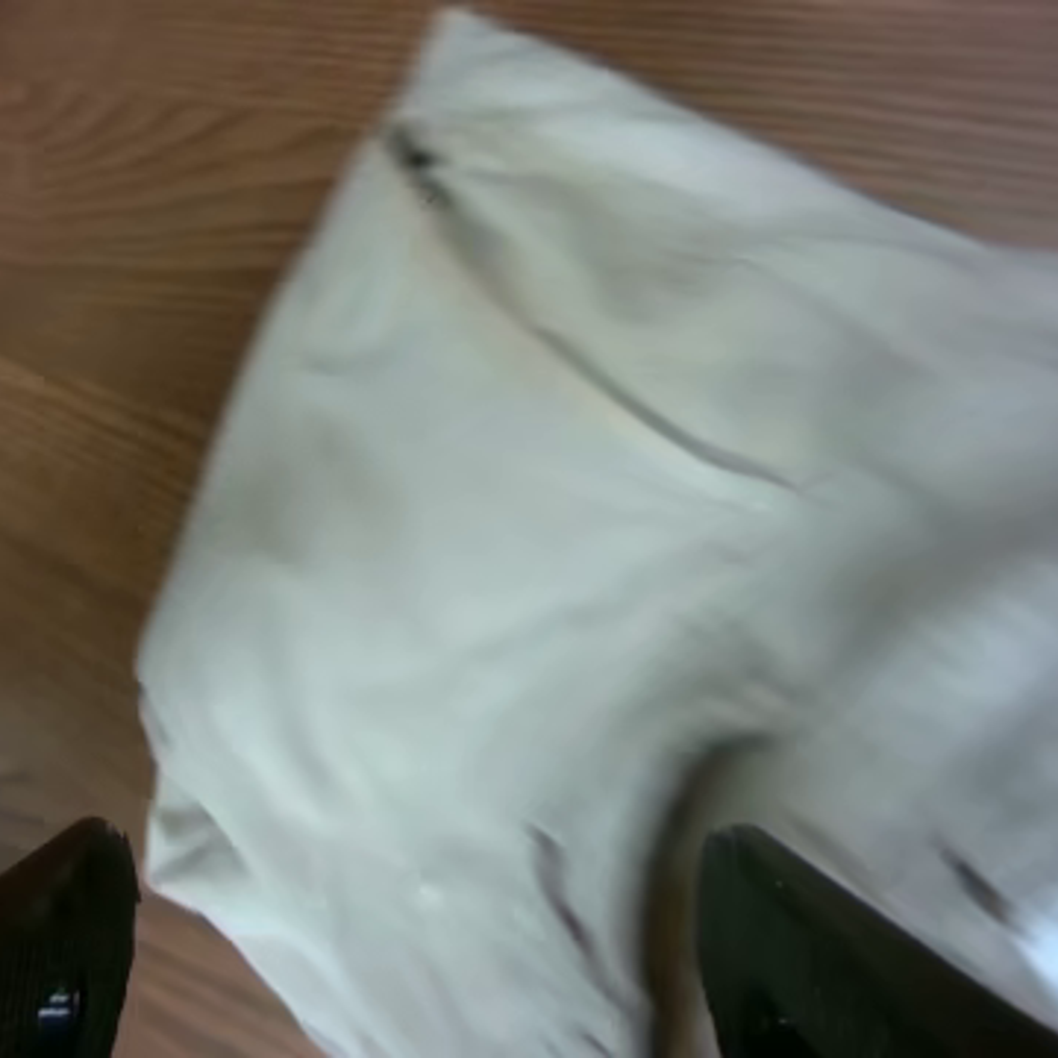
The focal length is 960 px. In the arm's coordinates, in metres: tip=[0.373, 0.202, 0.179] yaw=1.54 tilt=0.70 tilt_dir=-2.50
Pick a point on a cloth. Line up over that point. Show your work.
Cloth: pixel (709, 459)
Spot straight below the gripper: (694, 733)
Error right in the image ≈ 0.008 m
Error up in the image ≈ 0.059 m
Image right, in the arm's axes = (cos(yaw), sin(yaw)) = (cos(1.54), sin(1.54)) = (0.031, 1.000)
Image up, in the arm's axes = (-sin(yaw), cos(yaw)) = (-1.000, 0.031)
Move = error right × image right + error up × image up = 0.008 × (0.031, 1.000) + 0.059 × (-1.000, 0.031) = (-0.059, 0.010) m
Target = tip + move = (0.373, 0.202) + (-0.059, 0.010) = (0.314, 0.212) m
Length of the move = √((-0.059)² + 0.010²) = 0.060 m
Already lined up (within 0.02 m)? 0.060 ≥ 0.02, so no
